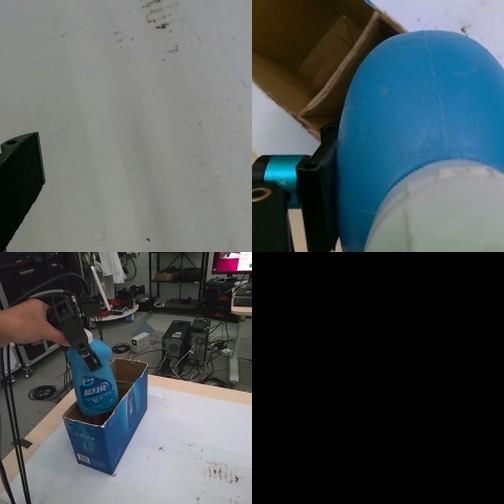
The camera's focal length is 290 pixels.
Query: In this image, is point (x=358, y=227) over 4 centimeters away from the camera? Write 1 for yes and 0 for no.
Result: 1
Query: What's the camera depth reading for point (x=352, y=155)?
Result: 8.6 centimeters
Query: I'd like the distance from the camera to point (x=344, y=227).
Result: 8.6 centimeters
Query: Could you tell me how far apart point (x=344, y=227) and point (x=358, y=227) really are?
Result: 0.8 centimeters
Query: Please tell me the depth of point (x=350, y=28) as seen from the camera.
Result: 36.8 centimeters
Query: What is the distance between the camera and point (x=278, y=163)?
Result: 9.1 centimeters
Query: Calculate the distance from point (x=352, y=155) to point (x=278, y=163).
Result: 2.4 centimeters
